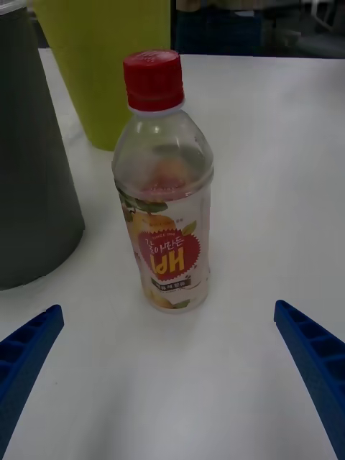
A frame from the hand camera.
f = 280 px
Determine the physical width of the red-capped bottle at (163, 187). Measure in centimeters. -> 6 cm
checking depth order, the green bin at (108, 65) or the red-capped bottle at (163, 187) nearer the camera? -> the red-capped bottle
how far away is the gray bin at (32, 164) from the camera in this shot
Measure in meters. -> 0.24 m
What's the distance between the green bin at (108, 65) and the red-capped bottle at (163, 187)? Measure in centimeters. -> 30 cm
